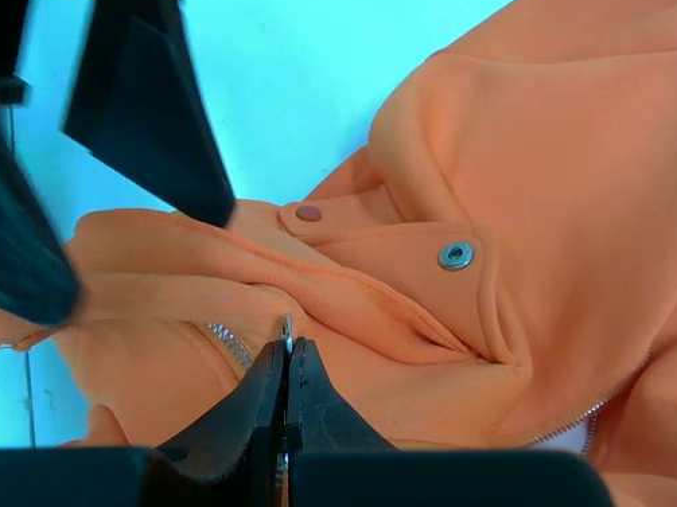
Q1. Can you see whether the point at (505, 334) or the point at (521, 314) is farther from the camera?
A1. The farther one is the point at (521, 314).

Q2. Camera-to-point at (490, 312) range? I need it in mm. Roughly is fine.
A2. 216 mm or so.

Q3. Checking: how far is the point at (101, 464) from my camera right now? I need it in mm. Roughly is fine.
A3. About 32 mm from the camera.

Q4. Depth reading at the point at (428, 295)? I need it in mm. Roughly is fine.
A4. Maybe 228 mm.

